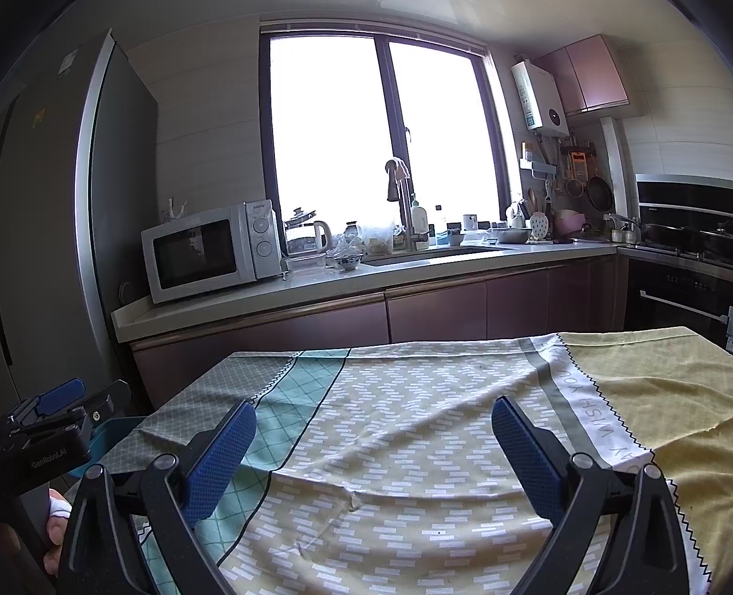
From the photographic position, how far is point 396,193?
1.064 meters

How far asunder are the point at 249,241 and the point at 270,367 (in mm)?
513

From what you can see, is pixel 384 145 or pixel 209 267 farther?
pixel 384 145

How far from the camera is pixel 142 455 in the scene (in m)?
0.224

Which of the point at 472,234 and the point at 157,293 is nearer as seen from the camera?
the point at 157,293

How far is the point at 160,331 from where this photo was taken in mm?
599

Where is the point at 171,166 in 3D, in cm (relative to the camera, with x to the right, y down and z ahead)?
(-85.4, -60.0, 97.9)

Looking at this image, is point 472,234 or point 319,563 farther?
point 472,234

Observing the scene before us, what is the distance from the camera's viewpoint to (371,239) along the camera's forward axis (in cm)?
122.6

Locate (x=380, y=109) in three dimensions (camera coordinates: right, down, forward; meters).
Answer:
(0.070, -1.030, 1.345)

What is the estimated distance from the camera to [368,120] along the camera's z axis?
134.1cm

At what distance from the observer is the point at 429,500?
174 mm

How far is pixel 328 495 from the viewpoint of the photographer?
0.617 feet

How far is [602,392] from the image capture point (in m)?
0.242

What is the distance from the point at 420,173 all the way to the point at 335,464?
154.4cm

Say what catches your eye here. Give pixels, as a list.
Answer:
- sink (431, 254)
- tall grey fridge (48, 229)

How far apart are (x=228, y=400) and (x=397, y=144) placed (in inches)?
57.48

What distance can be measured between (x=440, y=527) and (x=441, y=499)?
0.028m
